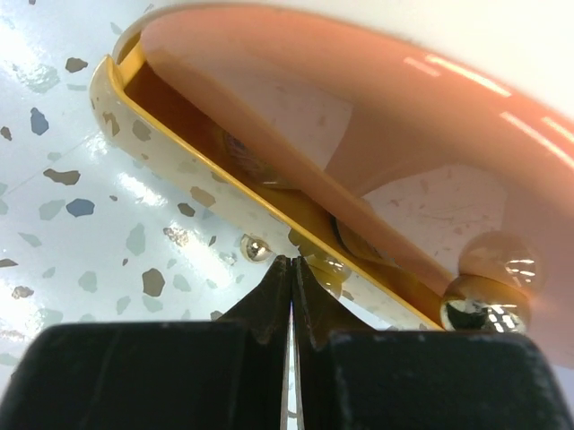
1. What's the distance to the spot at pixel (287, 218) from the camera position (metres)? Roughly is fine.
Around 0.11 m
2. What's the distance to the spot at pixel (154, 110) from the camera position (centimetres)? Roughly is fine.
Around 10 cm
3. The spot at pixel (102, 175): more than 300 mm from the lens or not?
No
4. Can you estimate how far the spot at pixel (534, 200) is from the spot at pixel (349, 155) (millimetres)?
Around 37 mm
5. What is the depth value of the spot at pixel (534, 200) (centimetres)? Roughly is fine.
Around 7 cm
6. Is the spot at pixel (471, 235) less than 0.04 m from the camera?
No
